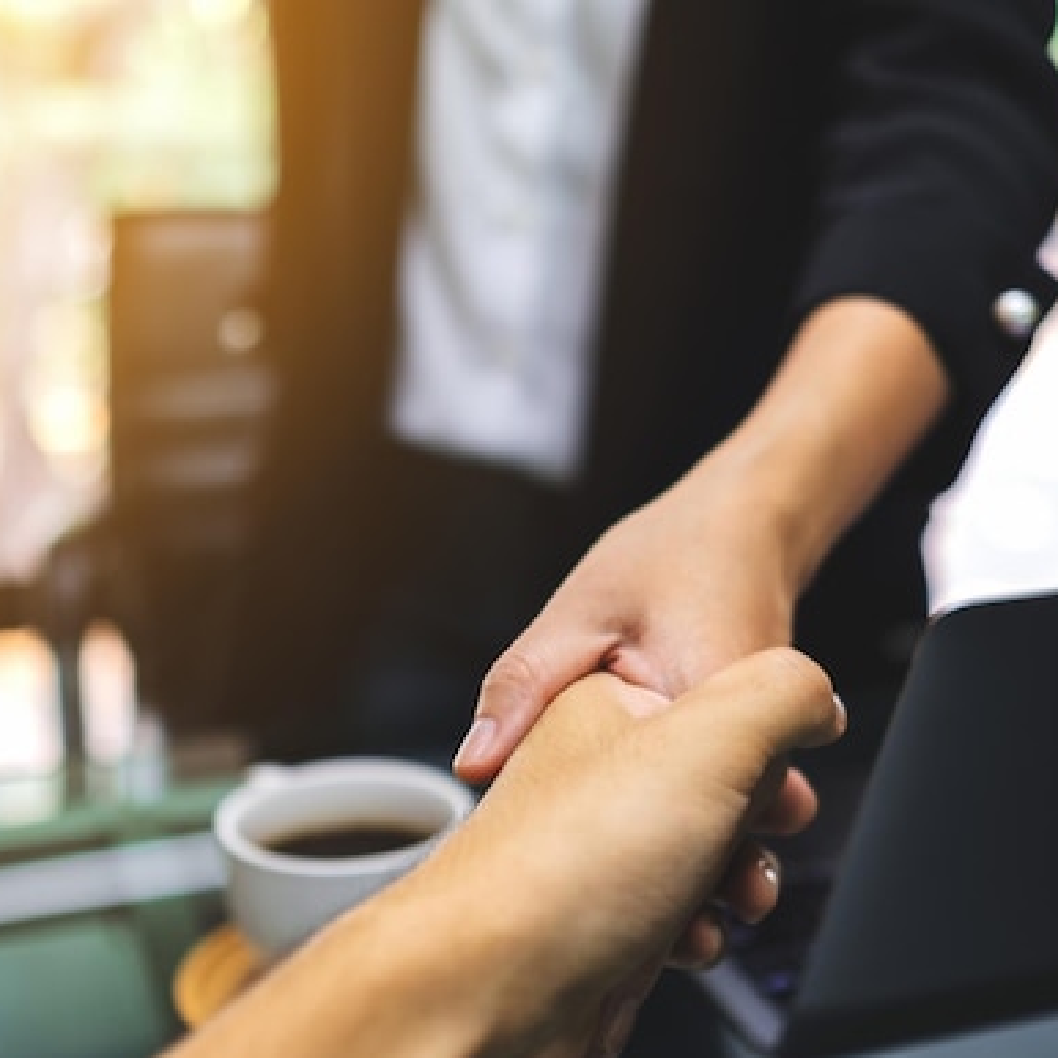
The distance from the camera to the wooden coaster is thirty-six inches.
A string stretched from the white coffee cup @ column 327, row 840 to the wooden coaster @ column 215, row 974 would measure three inches.
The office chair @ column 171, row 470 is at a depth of seventy-five inches.
